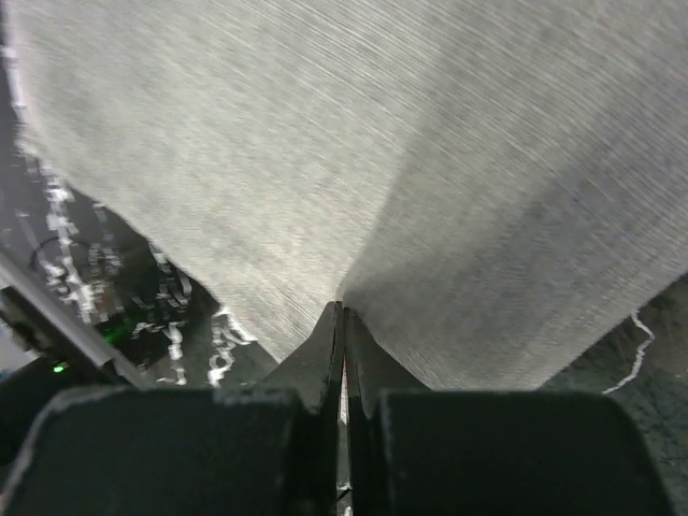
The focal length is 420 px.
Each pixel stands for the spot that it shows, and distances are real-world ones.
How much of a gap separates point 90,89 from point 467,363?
0.623ft

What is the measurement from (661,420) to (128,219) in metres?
0.226

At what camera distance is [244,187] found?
15.4cm

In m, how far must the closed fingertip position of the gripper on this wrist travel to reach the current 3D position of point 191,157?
0.086

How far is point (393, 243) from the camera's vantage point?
12.9 centimetres

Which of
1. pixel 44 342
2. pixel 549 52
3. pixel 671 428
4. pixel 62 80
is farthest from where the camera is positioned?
pixel 44 342

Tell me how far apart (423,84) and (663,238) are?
0.066 m

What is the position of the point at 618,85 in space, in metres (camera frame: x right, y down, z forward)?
(0.055, -0.036, 0.085)

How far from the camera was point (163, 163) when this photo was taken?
0.575ft

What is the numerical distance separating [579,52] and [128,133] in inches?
6.75

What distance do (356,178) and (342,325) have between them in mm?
44

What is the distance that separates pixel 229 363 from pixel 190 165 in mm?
109

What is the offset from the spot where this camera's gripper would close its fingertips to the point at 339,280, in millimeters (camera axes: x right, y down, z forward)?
(-1, -13, -1)

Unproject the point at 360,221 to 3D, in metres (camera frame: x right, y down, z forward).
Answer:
(0.004, -0.013, 0.133)

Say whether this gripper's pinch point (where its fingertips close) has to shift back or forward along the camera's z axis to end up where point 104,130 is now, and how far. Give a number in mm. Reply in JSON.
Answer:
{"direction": "forward", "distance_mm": 39}

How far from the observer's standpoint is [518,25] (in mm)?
89

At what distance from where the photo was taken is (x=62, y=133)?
0.207 m

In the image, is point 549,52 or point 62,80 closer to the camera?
point 549,52

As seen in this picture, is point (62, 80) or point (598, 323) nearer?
point (598, 323)

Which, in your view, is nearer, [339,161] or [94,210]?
[339,161]

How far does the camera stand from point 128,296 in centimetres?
25.4

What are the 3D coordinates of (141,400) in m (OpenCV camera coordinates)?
(-0.017, 0.011, 0.034)

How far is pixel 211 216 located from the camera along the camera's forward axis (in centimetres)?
17.1

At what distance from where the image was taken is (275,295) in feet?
0.555

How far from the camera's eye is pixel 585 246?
10.1 centimetres

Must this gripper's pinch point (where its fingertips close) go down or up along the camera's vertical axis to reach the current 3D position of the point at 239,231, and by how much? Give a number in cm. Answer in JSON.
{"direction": "up", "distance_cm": 3.2}

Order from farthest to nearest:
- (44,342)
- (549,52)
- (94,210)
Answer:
1. (44,342)
2. (94,210)
3. (549,52)
